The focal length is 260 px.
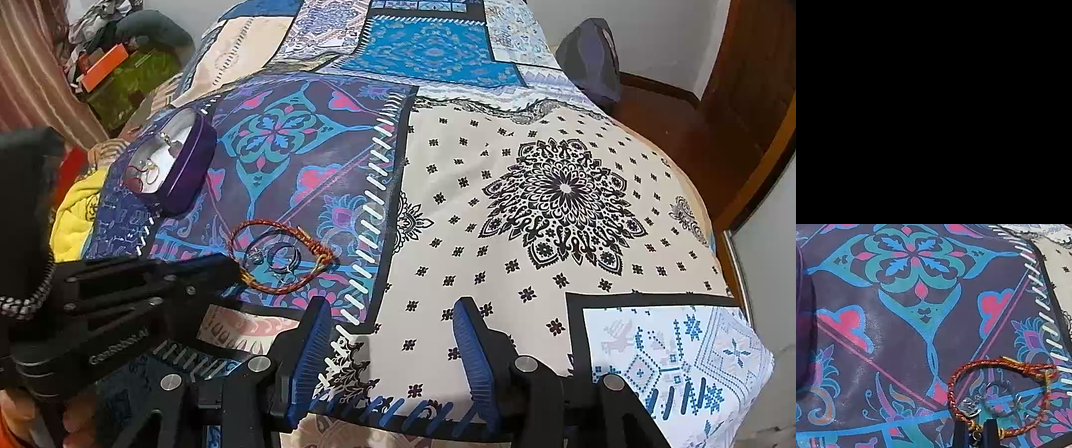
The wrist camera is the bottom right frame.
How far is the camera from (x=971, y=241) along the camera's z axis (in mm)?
190

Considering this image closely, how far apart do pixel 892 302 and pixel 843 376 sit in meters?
0.048

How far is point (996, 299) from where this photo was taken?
6.41 inches

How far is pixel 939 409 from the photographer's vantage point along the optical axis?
129mm

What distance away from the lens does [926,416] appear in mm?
126

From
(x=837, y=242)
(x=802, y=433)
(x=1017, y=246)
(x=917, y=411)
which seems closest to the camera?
(x=802, y=433)

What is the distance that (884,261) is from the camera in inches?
6.09

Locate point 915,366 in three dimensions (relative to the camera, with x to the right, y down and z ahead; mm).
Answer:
(-10, 16, 136)

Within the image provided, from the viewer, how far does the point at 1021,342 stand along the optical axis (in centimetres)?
15.9

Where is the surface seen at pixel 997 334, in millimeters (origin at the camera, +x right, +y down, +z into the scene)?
(39, -1, 155)

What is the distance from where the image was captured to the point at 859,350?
132mm

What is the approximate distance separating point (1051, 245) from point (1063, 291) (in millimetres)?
54

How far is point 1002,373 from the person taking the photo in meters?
0.148

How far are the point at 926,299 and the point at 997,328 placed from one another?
0.154 feet

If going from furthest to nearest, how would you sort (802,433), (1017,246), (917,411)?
(1017,246)
(917,411)
(802,433)

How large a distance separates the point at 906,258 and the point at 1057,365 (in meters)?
0.123

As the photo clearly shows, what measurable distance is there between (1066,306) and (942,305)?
0.101 meters

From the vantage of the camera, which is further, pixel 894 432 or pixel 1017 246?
pixel 1017 246

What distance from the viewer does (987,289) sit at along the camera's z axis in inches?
6.42

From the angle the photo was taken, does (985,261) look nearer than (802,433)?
No

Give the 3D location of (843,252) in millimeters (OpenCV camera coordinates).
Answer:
(-60, -54, 154)

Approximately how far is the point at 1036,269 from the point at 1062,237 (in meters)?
0.151
